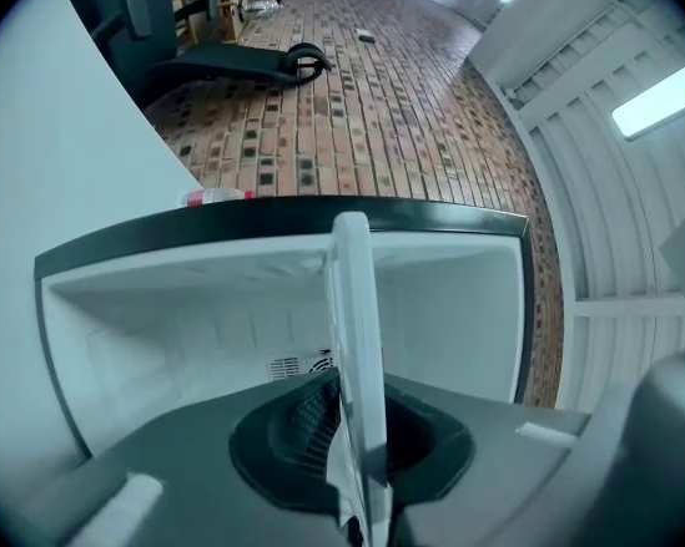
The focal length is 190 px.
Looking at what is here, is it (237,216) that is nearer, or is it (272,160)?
(237,216)

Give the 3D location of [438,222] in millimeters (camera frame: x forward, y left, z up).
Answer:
(102, -56, 31)

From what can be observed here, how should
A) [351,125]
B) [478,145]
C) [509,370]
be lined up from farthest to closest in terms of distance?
[478,145] > [351,125] > [509,370]

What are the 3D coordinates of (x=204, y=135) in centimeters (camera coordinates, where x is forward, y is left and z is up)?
(46.9, 46.0, 46.8)

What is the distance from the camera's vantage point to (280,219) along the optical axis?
0.084 meters

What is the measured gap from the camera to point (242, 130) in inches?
19.44

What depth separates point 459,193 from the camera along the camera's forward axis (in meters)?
0.611

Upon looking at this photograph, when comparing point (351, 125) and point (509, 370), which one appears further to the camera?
point (351, 125)

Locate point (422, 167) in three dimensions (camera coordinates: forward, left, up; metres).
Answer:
(0.593, -0.280, 0.380)

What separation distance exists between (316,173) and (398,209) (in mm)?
508

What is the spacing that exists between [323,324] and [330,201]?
0.750 feet

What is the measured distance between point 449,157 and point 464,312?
2.449 ft

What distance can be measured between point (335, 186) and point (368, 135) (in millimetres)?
256

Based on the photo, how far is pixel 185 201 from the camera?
1.086 ft

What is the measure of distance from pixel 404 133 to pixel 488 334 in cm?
74.8

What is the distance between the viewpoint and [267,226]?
0.083 metres

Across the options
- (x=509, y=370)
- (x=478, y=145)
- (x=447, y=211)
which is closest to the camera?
(x=447, y=211)

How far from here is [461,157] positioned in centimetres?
64.3

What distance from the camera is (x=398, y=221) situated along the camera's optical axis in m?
0.096

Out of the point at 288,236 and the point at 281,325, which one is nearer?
the point at 288,236

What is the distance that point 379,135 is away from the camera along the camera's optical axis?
58.0 cm

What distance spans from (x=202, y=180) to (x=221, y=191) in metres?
0.217

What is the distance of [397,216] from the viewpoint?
9.6cm
